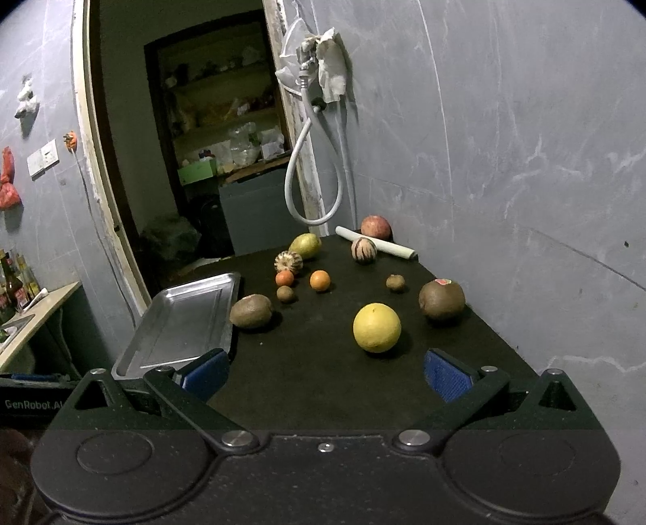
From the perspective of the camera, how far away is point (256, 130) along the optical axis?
1.971m

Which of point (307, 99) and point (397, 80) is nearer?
point (397, 80)

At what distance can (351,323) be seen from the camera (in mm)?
421

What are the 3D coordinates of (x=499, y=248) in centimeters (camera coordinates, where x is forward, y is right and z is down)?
(30.8, 19.8, -3.7)

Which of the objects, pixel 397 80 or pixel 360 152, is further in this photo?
pixel 360 152

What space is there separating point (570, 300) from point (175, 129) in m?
2.366

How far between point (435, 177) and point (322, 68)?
17.23 inches

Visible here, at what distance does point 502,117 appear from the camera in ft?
0.773

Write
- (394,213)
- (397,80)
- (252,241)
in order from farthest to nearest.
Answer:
(252,241), (394,213), (397,80)

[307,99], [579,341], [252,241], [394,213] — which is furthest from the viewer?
[252,241]

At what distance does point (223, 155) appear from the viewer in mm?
1997

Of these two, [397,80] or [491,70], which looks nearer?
[491,70]

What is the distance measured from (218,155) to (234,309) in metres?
1.943

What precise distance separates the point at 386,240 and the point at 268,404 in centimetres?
46.6

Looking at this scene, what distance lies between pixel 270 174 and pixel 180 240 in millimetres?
830

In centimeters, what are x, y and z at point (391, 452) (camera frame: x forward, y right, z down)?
(5.2, 1.2, 3.4)

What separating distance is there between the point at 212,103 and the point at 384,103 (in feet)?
6.140

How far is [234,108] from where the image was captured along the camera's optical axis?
1.860 m

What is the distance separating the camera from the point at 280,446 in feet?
0.176

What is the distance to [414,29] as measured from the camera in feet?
1.006

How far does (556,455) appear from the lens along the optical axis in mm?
39

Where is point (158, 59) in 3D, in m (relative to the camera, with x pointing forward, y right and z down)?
(1.564, -1.286, -1.671)

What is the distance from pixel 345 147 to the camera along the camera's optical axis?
852 millimetres
